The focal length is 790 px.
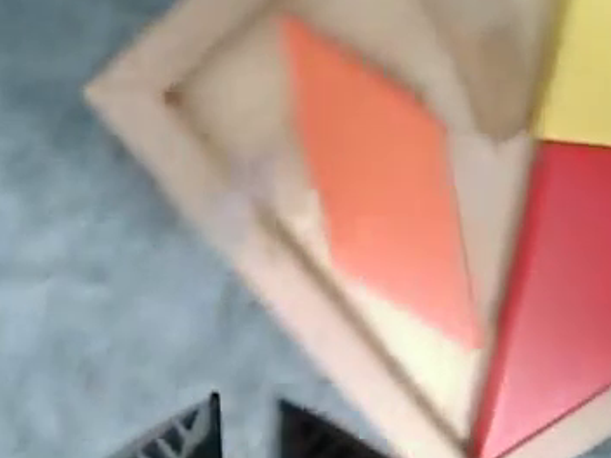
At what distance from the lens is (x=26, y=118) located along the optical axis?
143 millimetres

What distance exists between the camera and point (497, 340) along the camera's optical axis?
163 mm

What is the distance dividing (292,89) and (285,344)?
0.05 m

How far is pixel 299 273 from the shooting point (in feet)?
0.51

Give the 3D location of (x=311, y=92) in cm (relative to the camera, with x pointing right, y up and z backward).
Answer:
(0.1, 2.4, -14.3)

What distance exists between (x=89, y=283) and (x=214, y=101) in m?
0.04

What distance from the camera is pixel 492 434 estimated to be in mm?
168

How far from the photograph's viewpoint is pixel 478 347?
16.6 centimetres

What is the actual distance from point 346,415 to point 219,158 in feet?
0.21

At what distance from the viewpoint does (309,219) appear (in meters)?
0.15

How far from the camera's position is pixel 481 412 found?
0.555 ft

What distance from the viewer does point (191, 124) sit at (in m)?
0.14

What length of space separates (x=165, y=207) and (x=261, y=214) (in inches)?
0.72

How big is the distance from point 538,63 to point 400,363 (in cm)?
6.6

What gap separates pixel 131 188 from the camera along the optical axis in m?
0.15

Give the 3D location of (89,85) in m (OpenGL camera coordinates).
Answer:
(-0.038, 0.025, -0.141)

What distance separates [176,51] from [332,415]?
83 millimetres

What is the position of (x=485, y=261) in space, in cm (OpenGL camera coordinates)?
(3.6, -0.6, -15.8)
